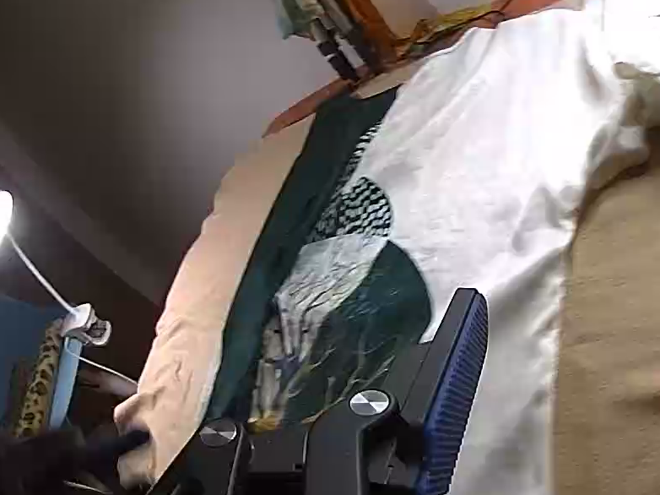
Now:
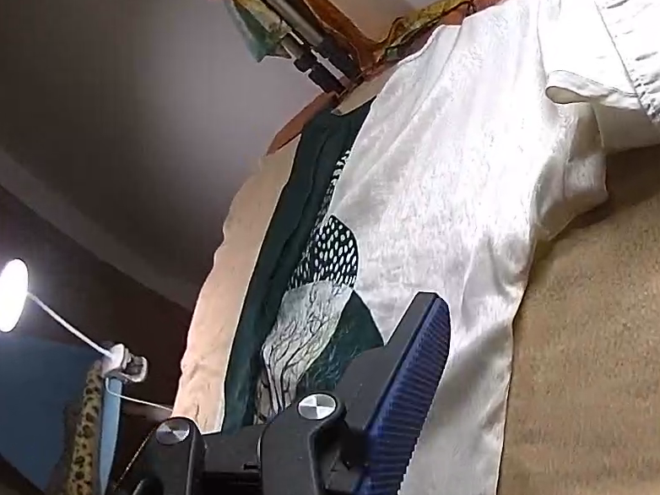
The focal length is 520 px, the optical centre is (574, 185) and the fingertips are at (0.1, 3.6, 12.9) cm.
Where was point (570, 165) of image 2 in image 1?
[621, 130]
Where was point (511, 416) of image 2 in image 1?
[566, 324]
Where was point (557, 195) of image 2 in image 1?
[608, 152]
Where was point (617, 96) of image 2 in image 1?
out of view
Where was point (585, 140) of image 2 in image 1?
[631, 113]
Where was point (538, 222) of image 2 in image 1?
[592, 172]
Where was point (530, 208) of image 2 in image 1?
[585, 161]
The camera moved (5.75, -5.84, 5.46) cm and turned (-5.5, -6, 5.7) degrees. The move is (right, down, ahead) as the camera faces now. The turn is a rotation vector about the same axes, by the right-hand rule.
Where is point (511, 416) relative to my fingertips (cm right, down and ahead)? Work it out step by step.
Same point in image 1: (566, 324)
Lens distortion: too large to triangulate
Depth ~ 21.3 cm
Right of the camera ~ -2.8 cm
Down from the camera ~ 10.2 cm
Offset = (right, down, depth) - fingertips = (-2.8, 10.2, 21.3) - (0.1, 3.6, 12.9) = (-2.9, 6.6, 8.4) cm
Is that point where the fingertips would close? no
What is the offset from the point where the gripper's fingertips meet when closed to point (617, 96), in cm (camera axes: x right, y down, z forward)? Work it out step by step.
Same point in image 1: out of view, so can't triangulate
Depth ~ 23.0 cm
Right of the camera = (x - centre x) * depth / focal length = (617 - 574) * 23.0 / 520 = 1.9 cm
Down from the camera = (y - centre y) * depth / focal length = (96 - 185) * 23.0 / 520 = -3.9 cm
Offset = (right, down, depth) - fingertips = (1.9, -3.9, 23.0) - (0.1, 3.6, 12.9) = (1.8, -7.5, 10.1) cm
Is that point where the fingertips would close? no
